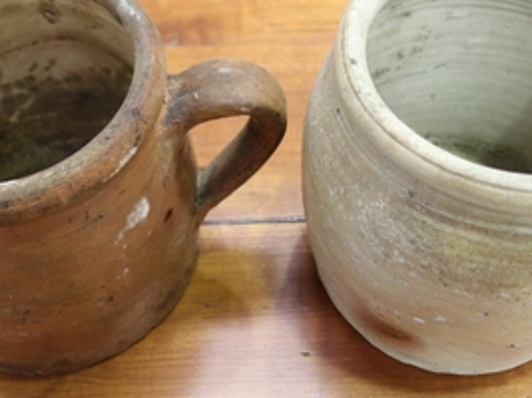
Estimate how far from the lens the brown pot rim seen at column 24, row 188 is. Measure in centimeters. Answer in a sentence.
The brown pot rim seen at column 24, row 188 sits about 49.3 centimetres away.
